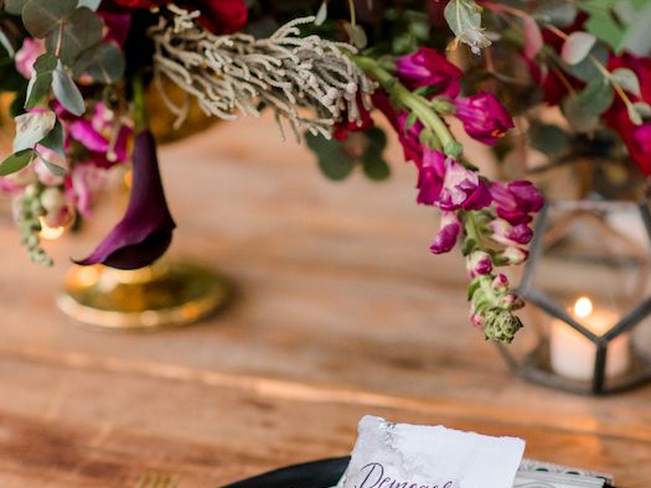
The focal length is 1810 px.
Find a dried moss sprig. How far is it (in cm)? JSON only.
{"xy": [262, 73], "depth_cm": 96.3}
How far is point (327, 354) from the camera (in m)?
1.231
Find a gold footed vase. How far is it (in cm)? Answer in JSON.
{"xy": [156, 280], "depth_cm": 131.7}
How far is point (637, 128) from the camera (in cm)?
104.7
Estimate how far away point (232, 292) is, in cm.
135.1
